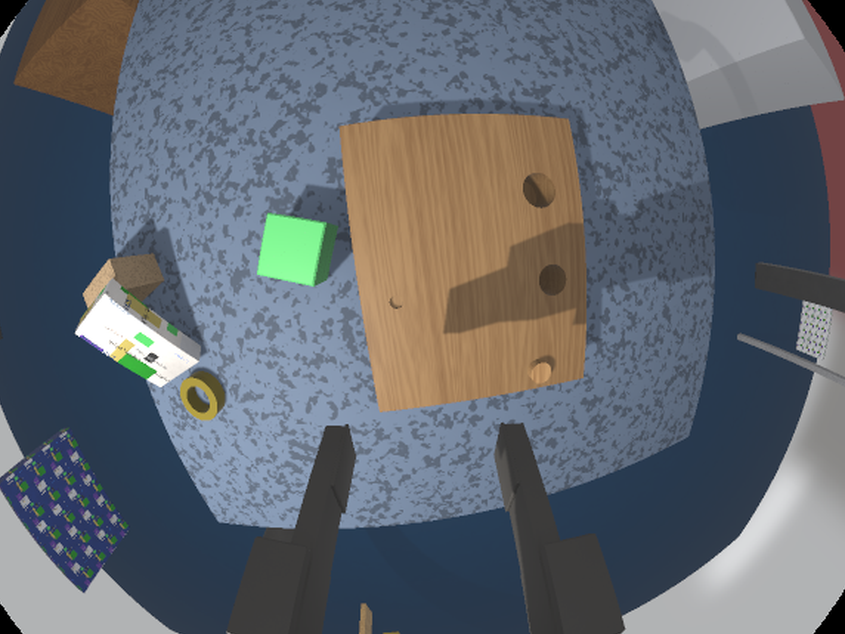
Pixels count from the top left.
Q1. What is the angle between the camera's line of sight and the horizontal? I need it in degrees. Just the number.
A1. 76

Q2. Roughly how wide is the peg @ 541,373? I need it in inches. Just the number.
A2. 0.7

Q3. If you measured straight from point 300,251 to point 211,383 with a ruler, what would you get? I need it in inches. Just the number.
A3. 7.2

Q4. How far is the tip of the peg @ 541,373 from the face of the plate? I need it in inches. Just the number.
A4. 0.3

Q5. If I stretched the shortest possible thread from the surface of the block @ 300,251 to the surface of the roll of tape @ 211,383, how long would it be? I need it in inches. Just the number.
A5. 5.6

